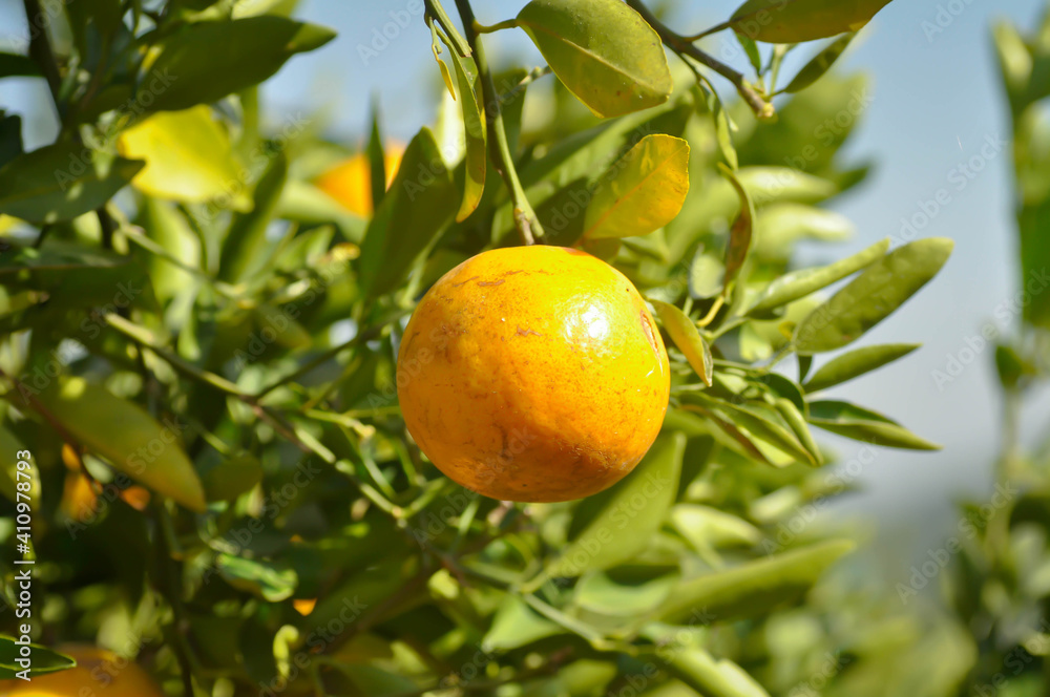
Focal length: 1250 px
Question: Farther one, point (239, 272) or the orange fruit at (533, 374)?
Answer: point (239, 272)

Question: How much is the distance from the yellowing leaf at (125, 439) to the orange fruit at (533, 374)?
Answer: 13.5 centimetres

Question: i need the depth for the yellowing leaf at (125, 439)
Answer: 35.5 centimetres

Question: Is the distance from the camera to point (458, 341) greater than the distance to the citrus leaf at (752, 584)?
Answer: no

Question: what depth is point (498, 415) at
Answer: 28.7 centimetres

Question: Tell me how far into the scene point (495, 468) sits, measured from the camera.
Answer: 29.4 centimetres

